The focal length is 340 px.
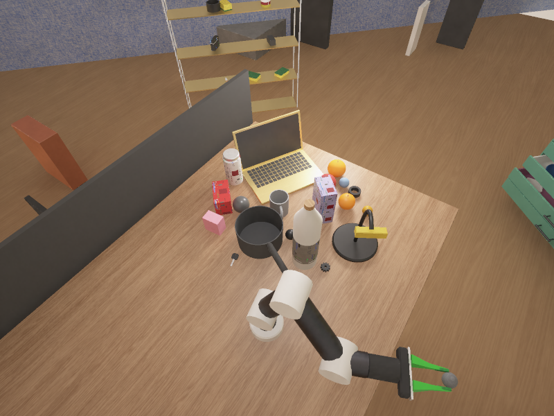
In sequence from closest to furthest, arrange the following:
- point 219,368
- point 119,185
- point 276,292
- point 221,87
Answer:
1. point 276,292
2. point 219,368
3. point 119,185
4. point 221,87

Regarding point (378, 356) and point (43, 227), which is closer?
point (378, 356)

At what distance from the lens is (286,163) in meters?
1.496

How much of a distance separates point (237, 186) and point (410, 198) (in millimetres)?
714

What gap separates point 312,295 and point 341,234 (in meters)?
0.256

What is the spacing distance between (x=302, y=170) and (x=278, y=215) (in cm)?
32.1

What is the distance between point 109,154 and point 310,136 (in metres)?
1.553

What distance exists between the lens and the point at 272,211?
124.0cm

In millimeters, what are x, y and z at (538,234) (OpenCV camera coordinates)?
(1599, 163, 2076)

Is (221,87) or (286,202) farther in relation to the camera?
(221,87)

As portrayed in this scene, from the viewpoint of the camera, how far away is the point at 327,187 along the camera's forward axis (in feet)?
3.922

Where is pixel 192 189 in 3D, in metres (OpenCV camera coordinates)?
(-0.353, -0.077, 1.423)

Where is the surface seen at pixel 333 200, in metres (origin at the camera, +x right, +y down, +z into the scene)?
(0.199, -0.028, 1.199)

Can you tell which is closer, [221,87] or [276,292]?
[276,292]

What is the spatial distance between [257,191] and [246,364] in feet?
2.178

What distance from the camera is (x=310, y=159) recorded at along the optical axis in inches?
59.45

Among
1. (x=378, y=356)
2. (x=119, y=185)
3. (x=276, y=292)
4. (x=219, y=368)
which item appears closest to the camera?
(x=276, y=292)

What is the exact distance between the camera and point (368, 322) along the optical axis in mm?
1062

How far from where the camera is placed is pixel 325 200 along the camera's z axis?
119.0 cm

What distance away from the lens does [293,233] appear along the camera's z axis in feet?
3.471

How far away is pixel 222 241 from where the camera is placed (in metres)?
1.258

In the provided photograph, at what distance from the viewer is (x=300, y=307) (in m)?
0.778

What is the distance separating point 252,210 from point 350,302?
46.6cm
